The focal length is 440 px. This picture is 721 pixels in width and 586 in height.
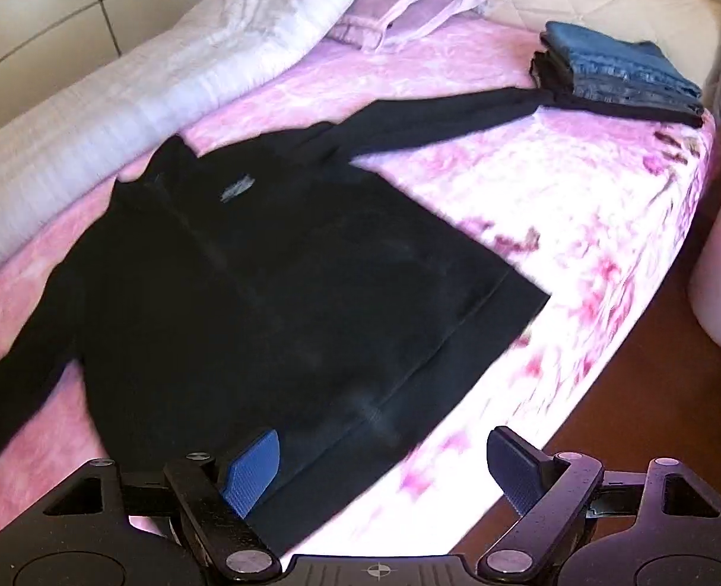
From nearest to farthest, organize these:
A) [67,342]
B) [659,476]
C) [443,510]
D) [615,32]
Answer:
1. [659,476]
2. [443,510]
3. [67,342]
4. [615,32]

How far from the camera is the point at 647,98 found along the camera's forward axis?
64.8cm

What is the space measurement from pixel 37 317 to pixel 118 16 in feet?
5.491

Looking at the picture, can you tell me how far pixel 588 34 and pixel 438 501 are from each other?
0.873 metres

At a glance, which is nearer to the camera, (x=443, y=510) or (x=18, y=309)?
(x=443, y=510)

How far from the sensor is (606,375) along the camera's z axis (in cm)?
89.3

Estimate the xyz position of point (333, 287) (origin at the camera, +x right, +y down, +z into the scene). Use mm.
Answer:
(-29, -6, 489)

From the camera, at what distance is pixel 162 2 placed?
61.06 inches

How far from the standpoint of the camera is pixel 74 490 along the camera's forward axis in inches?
2.79

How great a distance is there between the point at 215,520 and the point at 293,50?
100.0 centimetres

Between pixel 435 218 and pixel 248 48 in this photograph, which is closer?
pixel 435 218

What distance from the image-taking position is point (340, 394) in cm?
39.9

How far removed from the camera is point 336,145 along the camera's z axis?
2.222ft

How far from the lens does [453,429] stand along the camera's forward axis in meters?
0.378

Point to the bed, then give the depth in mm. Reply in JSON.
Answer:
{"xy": [587, 202], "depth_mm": 545}

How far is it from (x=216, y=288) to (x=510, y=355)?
0.343 metres

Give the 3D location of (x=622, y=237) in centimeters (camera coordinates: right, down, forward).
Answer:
(34.1, -7.9, 50.6)

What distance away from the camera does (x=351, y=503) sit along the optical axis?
1.120 feet
